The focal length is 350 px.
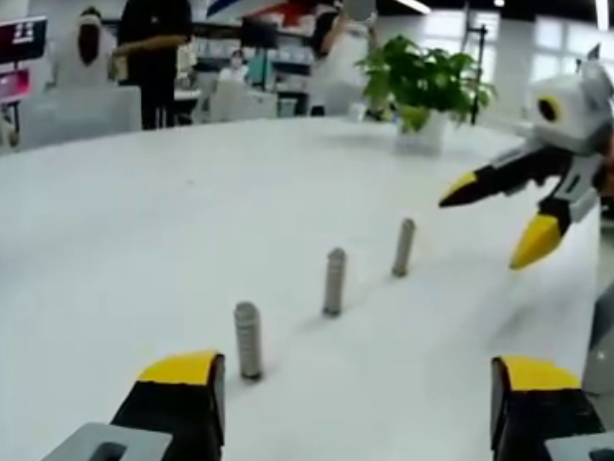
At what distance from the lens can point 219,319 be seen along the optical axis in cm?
27.0

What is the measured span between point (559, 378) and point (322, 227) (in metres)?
0.373

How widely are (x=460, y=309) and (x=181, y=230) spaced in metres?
0.324

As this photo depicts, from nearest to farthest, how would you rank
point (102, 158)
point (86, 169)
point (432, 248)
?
1. point (432, 248)
2. point (86, 169)
3. point (102, 158)

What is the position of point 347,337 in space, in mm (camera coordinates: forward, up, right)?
(258, -82, 29)

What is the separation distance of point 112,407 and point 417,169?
73.6cm

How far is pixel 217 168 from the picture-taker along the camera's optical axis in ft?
2.211

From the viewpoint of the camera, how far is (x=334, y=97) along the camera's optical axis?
1.696m

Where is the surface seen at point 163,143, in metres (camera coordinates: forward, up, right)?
(0.885, 0.227, -0.404)

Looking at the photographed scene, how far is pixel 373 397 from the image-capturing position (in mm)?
203

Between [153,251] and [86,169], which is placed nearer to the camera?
[153,251]

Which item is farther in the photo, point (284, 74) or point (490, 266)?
point (284, 74)

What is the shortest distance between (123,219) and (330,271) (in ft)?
1.037

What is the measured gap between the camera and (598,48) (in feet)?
5.823

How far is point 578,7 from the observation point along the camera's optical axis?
294.6 centimetres

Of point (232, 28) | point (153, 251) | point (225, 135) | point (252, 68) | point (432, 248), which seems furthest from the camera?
point (232, 28)

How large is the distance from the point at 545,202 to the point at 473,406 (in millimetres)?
171

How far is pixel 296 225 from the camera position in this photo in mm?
445

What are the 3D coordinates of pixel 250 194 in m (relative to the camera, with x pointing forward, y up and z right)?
(0.542, 0.055, -0.090)

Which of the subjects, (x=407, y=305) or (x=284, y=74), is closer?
(x=407, y=305)

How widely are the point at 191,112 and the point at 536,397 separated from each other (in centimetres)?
341.3

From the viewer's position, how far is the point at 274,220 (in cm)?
45.4

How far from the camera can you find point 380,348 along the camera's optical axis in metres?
0.246
